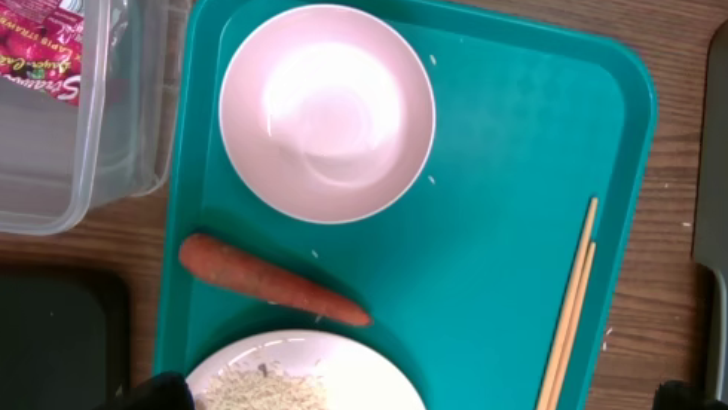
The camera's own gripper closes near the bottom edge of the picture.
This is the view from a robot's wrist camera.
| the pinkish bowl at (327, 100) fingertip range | 25.0 cm |
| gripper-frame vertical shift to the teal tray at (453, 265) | 10.1 cm down |
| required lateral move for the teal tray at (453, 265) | right |
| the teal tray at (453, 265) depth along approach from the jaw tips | 22.5 cm |
